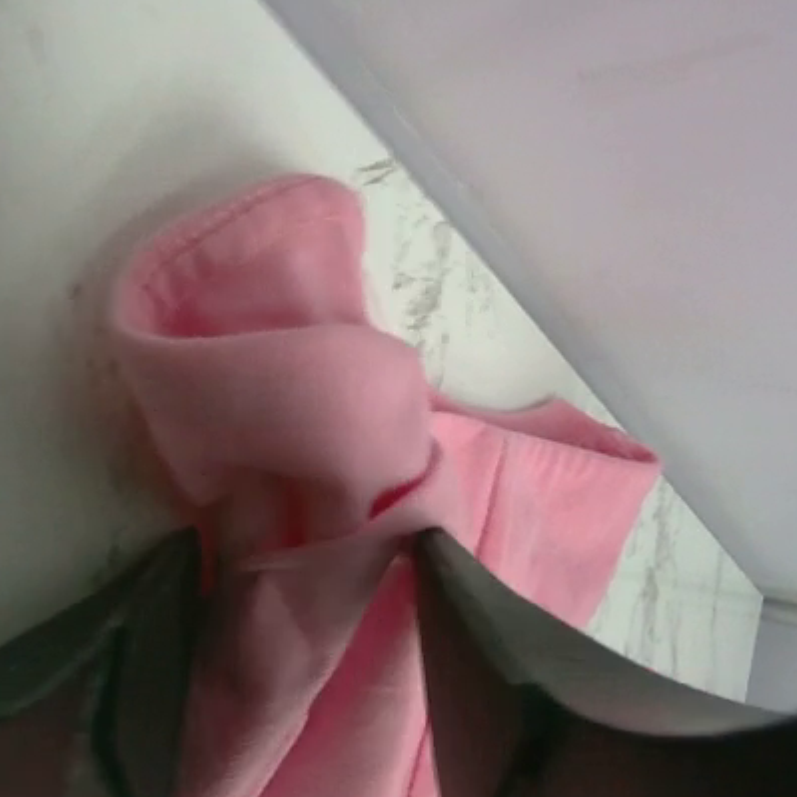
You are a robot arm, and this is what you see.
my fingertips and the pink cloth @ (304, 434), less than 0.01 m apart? No.
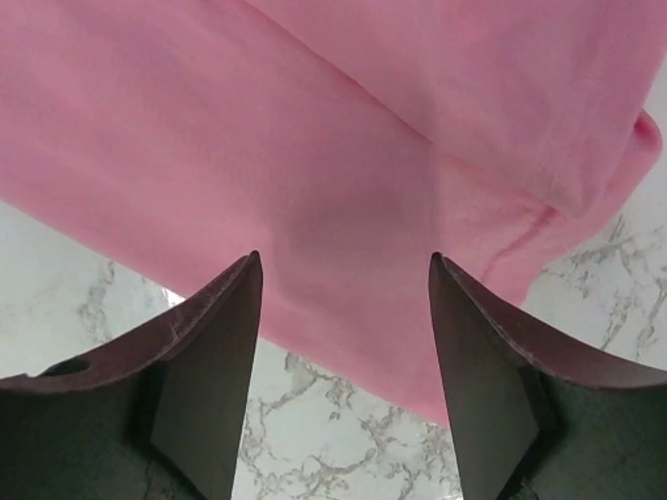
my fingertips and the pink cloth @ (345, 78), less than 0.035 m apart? No.
